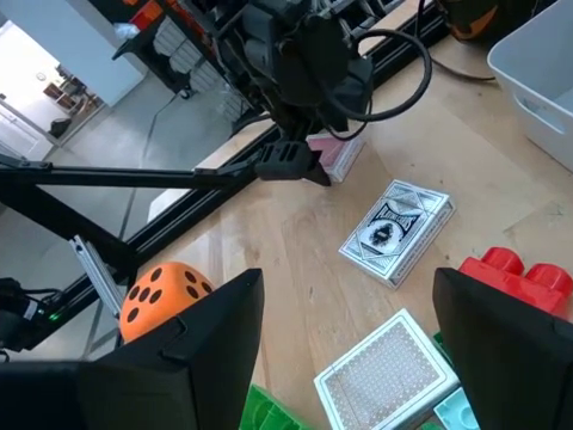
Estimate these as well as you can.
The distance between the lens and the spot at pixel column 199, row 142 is 3.12 meters.
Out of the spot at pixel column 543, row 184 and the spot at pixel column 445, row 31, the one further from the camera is the spot at pixel column 445, row 31.
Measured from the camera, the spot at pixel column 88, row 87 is 4.84 meters away.
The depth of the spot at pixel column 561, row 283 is 0.22 meters.
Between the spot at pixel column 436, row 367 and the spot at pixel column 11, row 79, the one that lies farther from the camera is the spot at pixel column 11, row 79.
